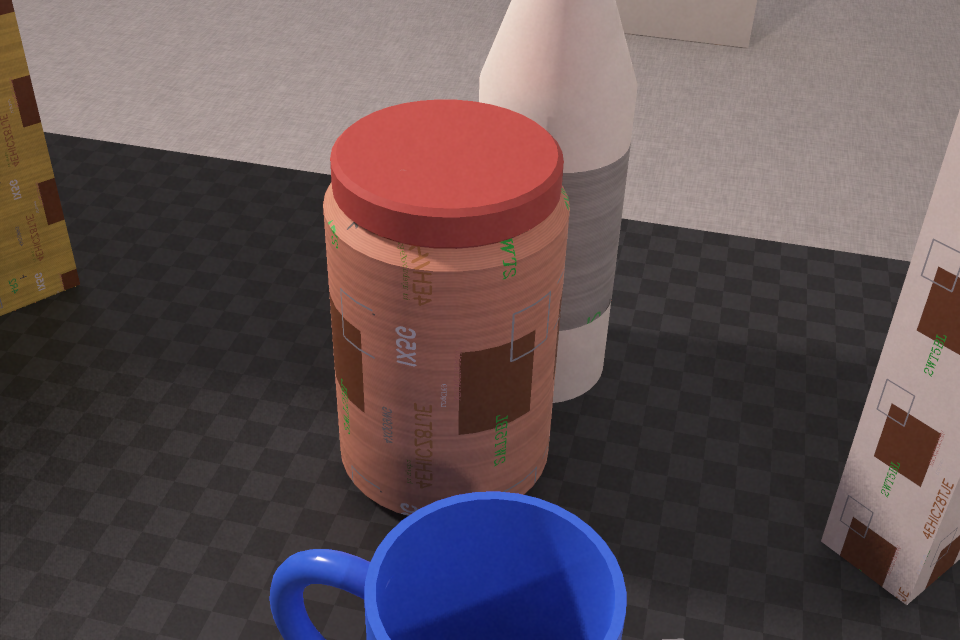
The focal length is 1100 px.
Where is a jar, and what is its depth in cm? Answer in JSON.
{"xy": [445, 298], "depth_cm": 35.4}
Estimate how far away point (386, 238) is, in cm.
35.2
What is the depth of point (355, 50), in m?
2.887
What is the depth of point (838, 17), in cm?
315.0
